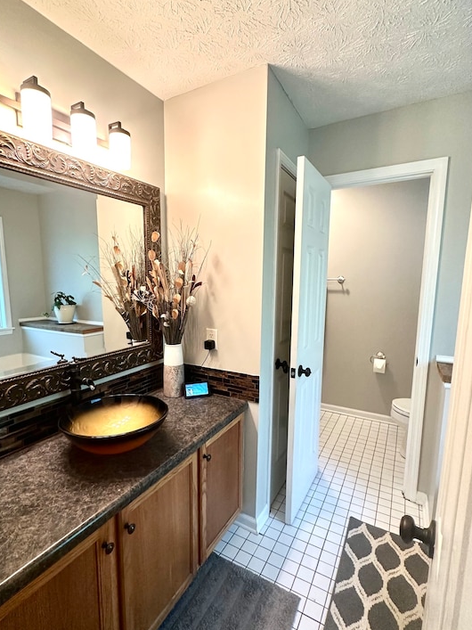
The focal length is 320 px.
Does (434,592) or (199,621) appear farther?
(199,621)

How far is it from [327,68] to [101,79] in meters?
1.09

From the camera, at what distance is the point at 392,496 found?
7.23 ft

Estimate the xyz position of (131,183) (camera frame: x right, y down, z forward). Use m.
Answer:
(-0.55, -0.68, 1.65)

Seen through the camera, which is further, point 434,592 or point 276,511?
point 276,511

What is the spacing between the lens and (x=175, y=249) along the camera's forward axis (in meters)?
1.91

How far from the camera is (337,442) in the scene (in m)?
2.92

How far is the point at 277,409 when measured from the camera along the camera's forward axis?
84.1 inches

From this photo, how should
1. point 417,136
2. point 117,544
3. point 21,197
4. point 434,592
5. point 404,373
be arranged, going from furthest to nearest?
1. point 404,373
2. point 417,136
3. point 21,197
4. point 117,544
5. point 434,592

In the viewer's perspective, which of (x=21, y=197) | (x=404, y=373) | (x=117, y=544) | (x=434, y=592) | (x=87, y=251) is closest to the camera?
(x=434, y=592)

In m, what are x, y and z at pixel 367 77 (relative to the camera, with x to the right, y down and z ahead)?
(0.67, -1.22, 1.71)

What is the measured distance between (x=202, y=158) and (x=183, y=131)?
8.2 inches

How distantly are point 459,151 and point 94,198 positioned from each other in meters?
2.06

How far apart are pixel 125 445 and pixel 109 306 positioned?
755 mm

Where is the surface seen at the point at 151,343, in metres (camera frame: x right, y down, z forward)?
(-0.50, 0.17, 1.84)

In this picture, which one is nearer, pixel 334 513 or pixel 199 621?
pixel 199 621

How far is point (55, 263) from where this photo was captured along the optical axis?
54.3 inches

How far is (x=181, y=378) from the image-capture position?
5.84 feet

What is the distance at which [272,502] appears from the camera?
213 centimetres

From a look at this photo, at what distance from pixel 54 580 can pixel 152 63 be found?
2.05 m

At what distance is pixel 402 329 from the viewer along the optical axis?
313cm

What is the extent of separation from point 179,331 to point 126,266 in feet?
1.46

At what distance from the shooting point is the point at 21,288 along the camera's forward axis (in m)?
1.27
